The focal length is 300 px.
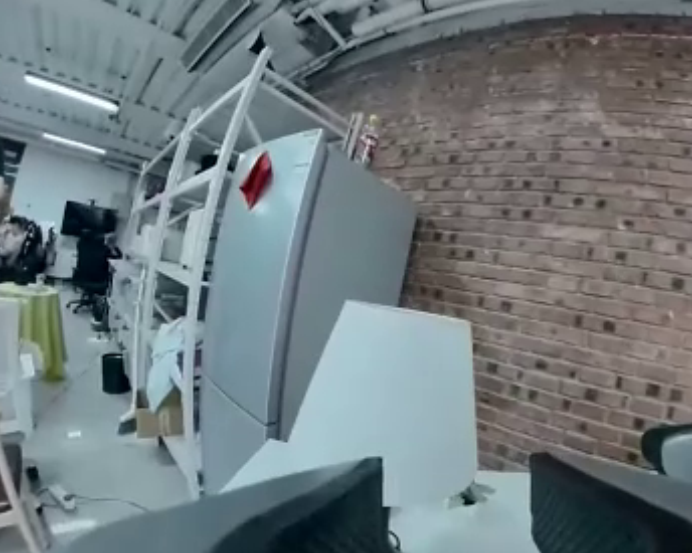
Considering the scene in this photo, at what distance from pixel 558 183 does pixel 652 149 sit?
37.6 cm

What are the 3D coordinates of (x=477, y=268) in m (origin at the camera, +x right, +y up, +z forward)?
(0.495, 0.038, 1.090)

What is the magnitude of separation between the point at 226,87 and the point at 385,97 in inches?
78.97

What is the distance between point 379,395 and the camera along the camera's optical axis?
10.70 inches

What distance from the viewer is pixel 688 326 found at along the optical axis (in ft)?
1.696

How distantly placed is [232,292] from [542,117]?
4.381 ft

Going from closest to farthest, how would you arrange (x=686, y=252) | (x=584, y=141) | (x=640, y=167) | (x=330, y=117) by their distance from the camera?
(x=686, y=252)
(x=640, y=167)
(x=584, y=141)
(x=330, y=117)

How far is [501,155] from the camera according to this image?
3.578ft

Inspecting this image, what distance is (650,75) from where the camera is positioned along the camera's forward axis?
674 mm

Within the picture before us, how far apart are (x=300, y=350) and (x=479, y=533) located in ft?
2.304

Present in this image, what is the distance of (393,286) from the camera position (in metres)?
1.216

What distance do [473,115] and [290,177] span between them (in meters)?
0.883

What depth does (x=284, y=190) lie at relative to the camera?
0.939 metres

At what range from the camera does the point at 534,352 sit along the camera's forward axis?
2.883ft

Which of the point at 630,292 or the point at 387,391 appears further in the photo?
the point at 630,292

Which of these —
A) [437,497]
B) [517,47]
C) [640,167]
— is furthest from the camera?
[517,47]

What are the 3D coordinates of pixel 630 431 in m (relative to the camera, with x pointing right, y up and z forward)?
(0.853, -0.493, 0.590)

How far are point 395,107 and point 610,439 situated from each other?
72.90 inches

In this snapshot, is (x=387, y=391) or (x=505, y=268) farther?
(x=505, y=268)

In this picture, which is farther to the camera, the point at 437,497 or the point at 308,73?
the point at 308,73

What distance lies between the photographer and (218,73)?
2625 mm

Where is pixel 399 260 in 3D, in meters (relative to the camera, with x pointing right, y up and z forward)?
(0.209, 0.067, 1.221)

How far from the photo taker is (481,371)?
101.0cm
